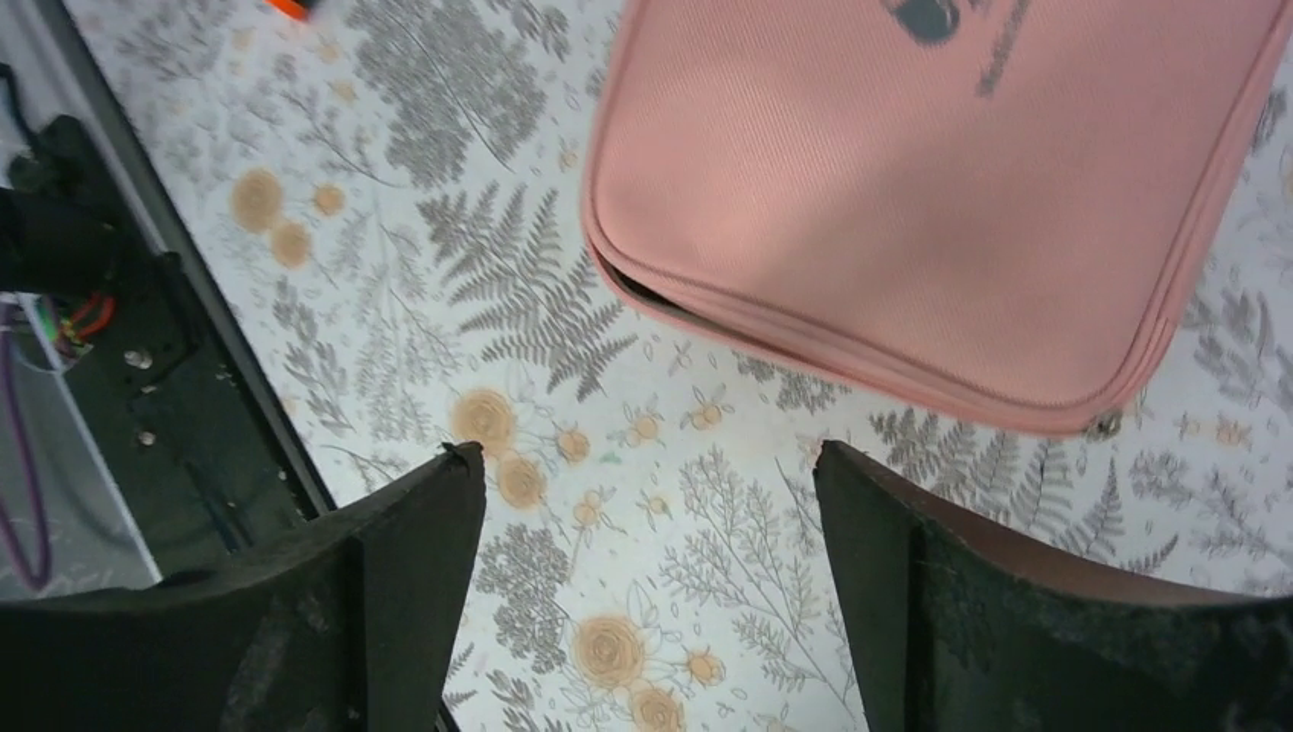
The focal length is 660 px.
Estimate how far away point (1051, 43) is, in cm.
22.3
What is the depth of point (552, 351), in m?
0.375
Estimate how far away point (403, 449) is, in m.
0.399
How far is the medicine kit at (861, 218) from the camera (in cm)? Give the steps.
Actual size ≈ 22.7 cm
Edges: (583, 218), (1222, 218)
Size in the image = 1222 - 583 = 639 px
Distance from the camera = focal length · actual size / size in the image = 660 · 22.7 / 639 = 23.4 cm
